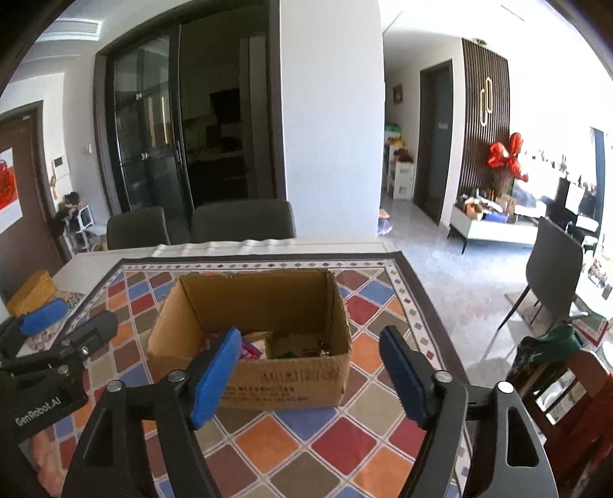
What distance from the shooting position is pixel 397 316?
0.45m

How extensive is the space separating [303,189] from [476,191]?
1.88 m

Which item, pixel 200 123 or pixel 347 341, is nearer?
pixel 347 341

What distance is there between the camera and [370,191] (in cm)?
141.6

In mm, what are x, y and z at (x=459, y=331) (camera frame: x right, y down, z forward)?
(979, 444, 1282)

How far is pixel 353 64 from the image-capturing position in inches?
38.44

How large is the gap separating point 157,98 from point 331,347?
6.205ft

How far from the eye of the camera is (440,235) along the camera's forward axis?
7.891 ft

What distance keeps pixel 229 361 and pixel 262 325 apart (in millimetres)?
299

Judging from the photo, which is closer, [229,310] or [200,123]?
[229,310]

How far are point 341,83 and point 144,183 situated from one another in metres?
1.60

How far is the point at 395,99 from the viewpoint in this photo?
126.78 inches

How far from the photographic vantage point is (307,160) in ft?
4.29

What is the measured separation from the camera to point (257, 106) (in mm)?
1268

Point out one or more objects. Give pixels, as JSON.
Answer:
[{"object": "wooden chair", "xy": [590, 370]}]

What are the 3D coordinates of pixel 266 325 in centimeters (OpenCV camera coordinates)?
(-7.2, 10.3, 38.4)

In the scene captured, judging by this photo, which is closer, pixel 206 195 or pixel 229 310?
pixel 229 310

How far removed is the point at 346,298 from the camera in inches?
19.85
